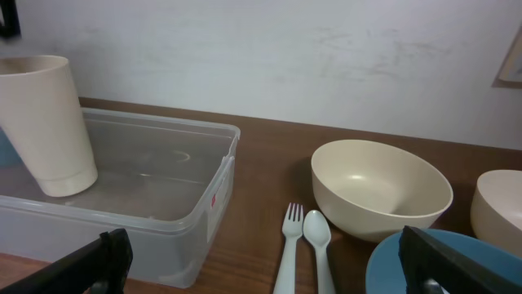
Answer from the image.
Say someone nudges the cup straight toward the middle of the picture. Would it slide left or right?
right
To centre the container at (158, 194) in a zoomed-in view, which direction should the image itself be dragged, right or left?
right
